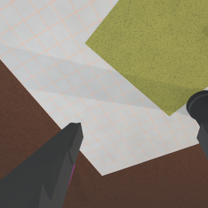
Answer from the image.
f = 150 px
**Question:** Of the point at (179, 75) and the point at (70, 94), which lies nearer to the camera? Use a full sentence.
**Answer:** Comparing the point at (179, 75) and the point at (70, 94), the smaller distance from the camera belongs to the point at (179, 75).

**Question:** camera to the point at (139, 145) distance pls
Use a full sentence.
**Answer:** The point at (139, 145) appears at a camera distance of 20.0 inches.

**Question:** Quick one: depth of the point at (47, 63)? Tell me briefly.
**Answer:** The depth of the point at (47, 63) is 15.6 inches.

